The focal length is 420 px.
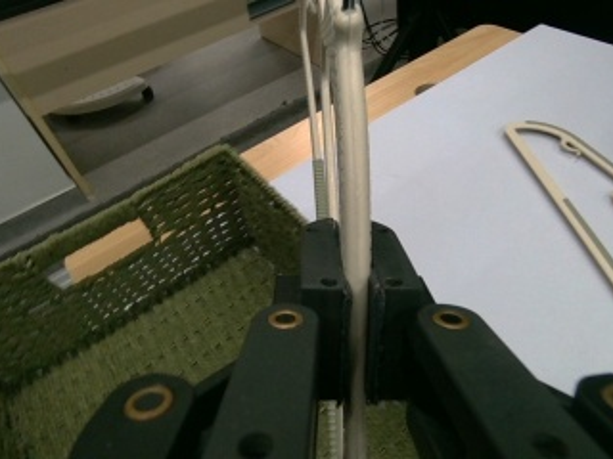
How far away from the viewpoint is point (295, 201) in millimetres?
471

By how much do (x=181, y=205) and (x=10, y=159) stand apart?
1174 millimetres

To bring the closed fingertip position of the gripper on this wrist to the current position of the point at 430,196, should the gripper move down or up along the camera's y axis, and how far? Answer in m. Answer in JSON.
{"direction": "up", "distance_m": 0.044}

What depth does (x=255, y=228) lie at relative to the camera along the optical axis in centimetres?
39.3

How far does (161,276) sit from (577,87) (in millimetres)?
584

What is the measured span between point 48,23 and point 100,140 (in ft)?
1.963

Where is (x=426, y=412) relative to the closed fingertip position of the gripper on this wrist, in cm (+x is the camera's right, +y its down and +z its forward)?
(1.3, 2.5, -4.1)

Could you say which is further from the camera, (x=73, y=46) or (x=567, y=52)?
(x=73, y=46)

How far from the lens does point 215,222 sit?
1.286ft

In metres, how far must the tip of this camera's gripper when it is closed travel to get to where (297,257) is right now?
0.223

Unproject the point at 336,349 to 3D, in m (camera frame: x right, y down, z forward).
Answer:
(0.006, 0.024, 0.082)

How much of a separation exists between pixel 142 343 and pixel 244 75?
1753mm

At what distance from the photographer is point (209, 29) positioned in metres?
1.417

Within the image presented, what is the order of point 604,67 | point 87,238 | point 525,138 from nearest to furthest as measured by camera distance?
point 87,238 → point 525,138 → point 604,67

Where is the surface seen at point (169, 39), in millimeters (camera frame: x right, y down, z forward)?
(-452, -628, 1358)

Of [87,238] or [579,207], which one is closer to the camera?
[87,238]

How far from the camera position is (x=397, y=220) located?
43.8 cm

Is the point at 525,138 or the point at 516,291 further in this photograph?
the point at 525,138

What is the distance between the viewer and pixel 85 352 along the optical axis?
362mm

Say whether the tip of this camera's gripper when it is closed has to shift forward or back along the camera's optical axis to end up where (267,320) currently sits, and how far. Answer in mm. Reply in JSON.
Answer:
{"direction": "back", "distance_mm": 42}

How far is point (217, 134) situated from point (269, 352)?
164.7 centimetres

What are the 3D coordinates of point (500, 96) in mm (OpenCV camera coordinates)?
(264, -181, 567)

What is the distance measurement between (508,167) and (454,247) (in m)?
0.141

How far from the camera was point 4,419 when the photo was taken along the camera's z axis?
1.047ft

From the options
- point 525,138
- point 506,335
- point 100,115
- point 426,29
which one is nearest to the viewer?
point 506,335

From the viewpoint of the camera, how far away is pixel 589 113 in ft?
1.716

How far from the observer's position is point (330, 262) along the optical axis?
0.090 meters
